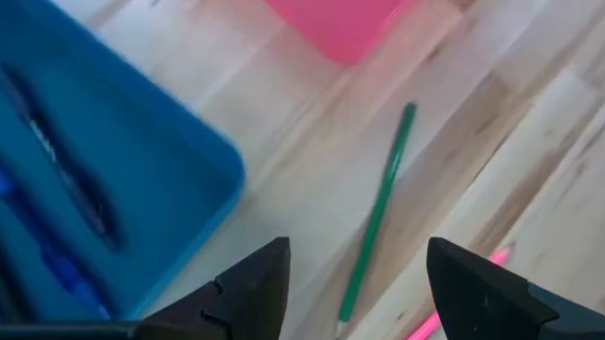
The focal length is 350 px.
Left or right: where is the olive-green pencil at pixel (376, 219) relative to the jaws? Right
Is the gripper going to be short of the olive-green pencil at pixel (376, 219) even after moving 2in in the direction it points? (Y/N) Y
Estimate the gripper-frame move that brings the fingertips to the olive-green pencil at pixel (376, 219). Right by 0.8in, down by 1.7in, forward by 4.9in
